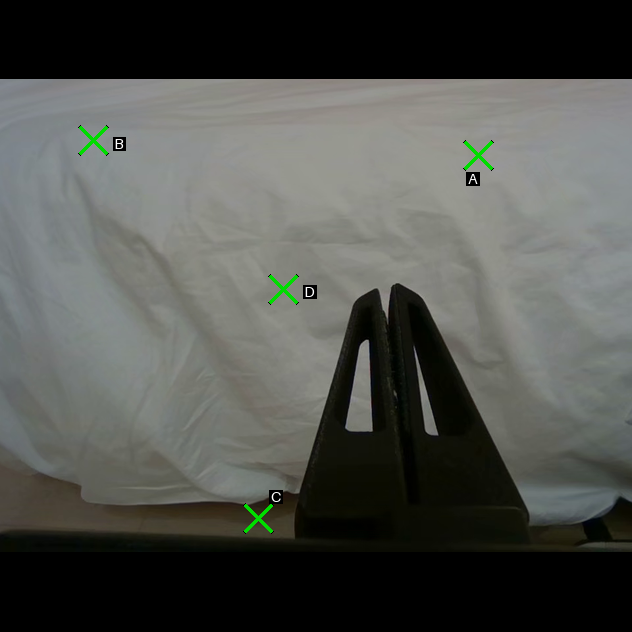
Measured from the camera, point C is sixty-nine centimetres away.
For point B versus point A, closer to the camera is point A.
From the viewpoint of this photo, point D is forty-three centimetres away.
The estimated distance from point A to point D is twenty-four centimetres.
